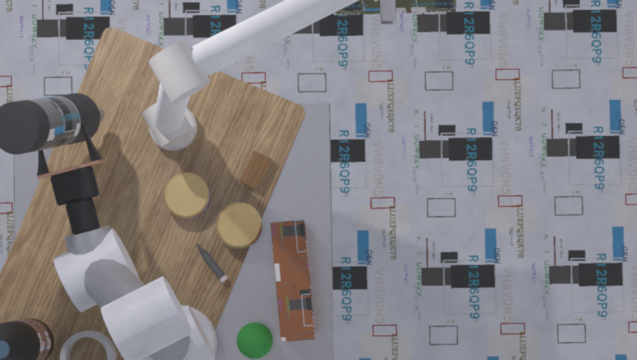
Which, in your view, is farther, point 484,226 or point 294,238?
point 484,226

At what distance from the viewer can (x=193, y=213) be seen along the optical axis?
3.154m

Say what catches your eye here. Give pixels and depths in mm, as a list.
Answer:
- marker [212, 265]: 3169 mm
- bottle [47, 122]: 2853 mm

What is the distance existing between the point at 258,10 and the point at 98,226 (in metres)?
1.037

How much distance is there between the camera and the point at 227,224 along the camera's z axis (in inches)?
124.15

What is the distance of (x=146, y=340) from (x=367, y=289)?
3.714 feet

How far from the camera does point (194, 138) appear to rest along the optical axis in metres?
3.190

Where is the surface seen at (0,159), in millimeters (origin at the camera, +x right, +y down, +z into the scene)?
(-714, -46, 3853)

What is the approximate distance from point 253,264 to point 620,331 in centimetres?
104.0

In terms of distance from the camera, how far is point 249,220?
3.154m

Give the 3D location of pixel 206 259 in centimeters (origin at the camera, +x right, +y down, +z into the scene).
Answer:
(-20.8, 14.6, 317.0)

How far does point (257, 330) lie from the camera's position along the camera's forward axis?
3.121 metres

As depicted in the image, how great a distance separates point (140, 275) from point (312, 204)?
13.61 inches

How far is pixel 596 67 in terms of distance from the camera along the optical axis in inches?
152.10

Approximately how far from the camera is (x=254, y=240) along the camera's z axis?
3153 millimetres

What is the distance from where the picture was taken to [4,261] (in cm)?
384.1

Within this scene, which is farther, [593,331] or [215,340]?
[593,331]

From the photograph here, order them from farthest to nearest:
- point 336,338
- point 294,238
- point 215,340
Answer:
1. point 336,338
2. point 215,340
3. point 294,238
